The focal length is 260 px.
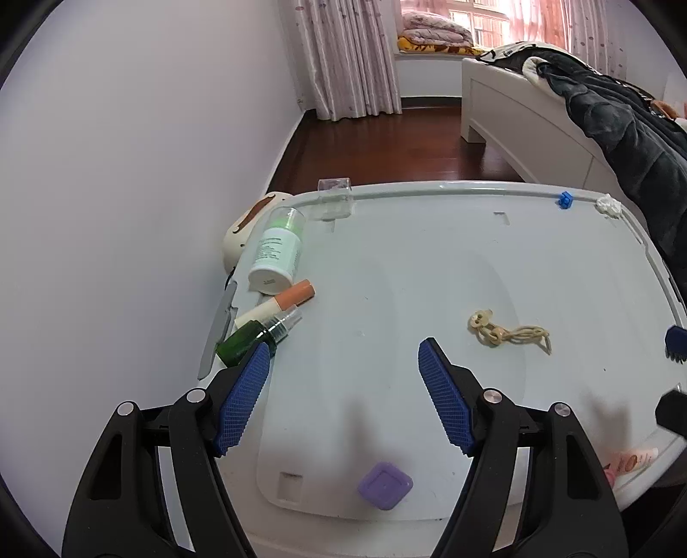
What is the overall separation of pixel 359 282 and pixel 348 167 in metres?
1.052

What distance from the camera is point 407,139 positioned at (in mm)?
1281

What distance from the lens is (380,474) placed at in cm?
14.0

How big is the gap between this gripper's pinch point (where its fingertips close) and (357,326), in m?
0.106

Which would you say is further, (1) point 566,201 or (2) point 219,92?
(2) point 219,92

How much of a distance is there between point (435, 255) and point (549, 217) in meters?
0.195

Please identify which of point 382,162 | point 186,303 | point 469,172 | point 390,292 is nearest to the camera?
point 390,292

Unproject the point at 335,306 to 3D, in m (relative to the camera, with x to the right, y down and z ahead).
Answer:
(-0.010, 0.026, 0.252)

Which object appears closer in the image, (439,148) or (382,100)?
(439,148)

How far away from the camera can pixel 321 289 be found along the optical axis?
0.268 meters

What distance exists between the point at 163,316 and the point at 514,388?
1.769 ft

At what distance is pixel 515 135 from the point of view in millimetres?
705

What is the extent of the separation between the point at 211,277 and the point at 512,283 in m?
0.611

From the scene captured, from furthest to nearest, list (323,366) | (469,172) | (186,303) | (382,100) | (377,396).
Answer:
(382,100) → (469,172) → (186,303) → (323,366) → (377,396)

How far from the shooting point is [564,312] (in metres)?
0.200

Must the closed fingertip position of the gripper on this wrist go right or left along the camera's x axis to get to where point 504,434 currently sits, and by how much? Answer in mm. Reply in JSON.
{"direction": "right", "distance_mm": 44}

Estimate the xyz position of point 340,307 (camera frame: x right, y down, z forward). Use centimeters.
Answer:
(-0.5, 2.7, 25.2)

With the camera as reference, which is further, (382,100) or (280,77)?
(382,100)

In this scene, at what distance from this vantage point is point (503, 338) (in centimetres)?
19.9

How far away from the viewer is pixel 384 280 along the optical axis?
0.863 ft

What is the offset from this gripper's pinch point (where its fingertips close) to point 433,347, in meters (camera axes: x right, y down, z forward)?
(0.036, -0.007, -0.029)

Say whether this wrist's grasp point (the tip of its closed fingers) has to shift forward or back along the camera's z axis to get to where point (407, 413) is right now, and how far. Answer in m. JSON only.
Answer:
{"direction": "forward", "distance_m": 0.050}

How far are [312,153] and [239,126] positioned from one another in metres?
0.663

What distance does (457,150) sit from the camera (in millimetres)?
1151

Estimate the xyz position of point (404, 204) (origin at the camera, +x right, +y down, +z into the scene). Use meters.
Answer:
(0.077, -0.098, 0.331)

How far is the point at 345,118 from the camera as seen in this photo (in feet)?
5.282

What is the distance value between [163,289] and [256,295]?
0.295 meters
